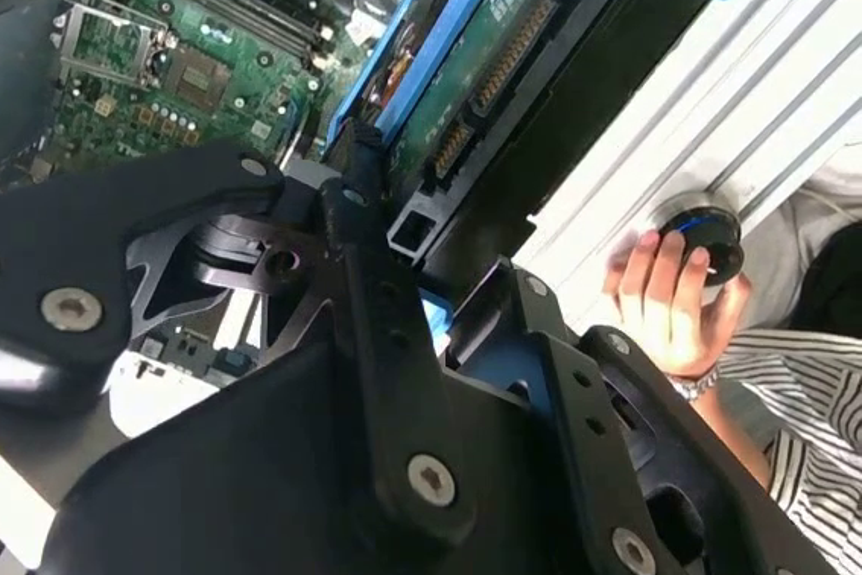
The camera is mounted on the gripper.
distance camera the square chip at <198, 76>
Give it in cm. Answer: The depth is 43.9 centimetres.
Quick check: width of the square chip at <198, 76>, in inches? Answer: I'd put it at 1.6 inches.
